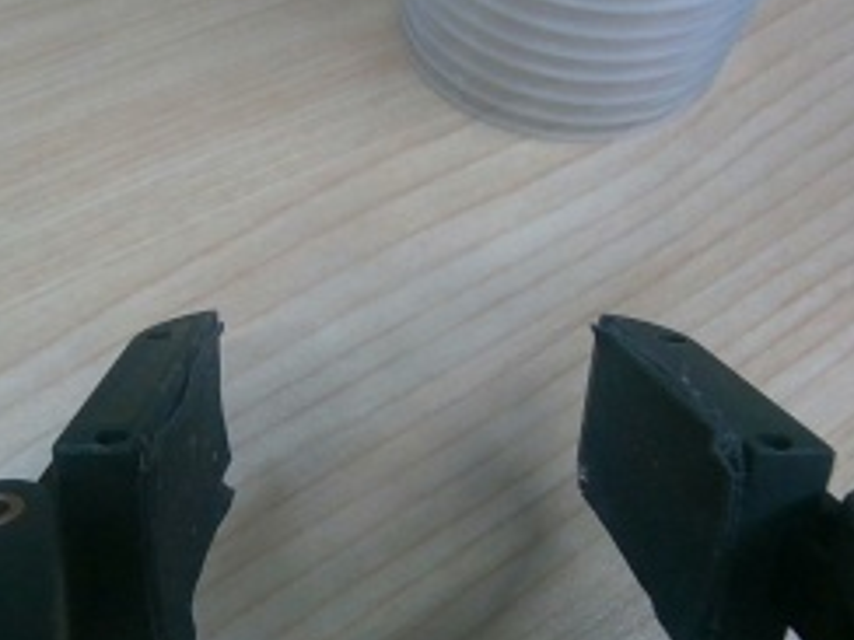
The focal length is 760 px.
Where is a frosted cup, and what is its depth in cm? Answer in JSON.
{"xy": [568, 26], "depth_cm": 13.7}
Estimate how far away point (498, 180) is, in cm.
14.7
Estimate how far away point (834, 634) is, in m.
0.064
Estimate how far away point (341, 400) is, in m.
0.124
